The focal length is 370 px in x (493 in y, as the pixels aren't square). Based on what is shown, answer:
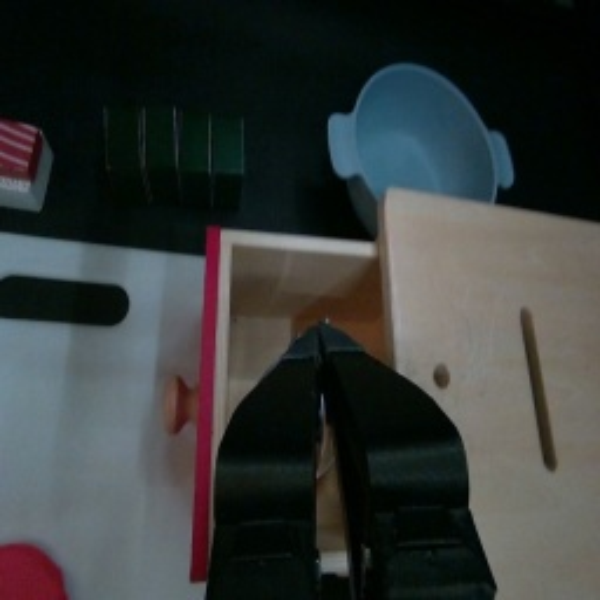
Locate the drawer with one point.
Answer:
(273,294)

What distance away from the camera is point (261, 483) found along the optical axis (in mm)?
70

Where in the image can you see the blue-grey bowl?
(425,130)

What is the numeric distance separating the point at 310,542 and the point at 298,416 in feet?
0.067

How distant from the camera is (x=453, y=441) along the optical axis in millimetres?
73

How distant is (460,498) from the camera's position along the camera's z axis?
0.071m

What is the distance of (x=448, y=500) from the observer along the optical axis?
70mm

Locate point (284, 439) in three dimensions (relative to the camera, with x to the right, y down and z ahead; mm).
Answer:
(-3, 22, 76)

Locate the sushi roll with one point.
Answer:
(174, 141)

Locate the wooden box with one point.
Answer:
(481, 329)

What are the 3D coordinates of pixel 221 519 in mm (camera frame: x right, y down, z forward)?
(-15, 32, 71)

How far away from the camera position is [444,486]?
0.230 ft

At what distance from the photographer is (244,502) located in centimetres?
7.0

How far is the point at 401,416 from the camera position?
8.1cm

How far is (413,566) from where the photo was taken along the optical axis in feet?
0.212
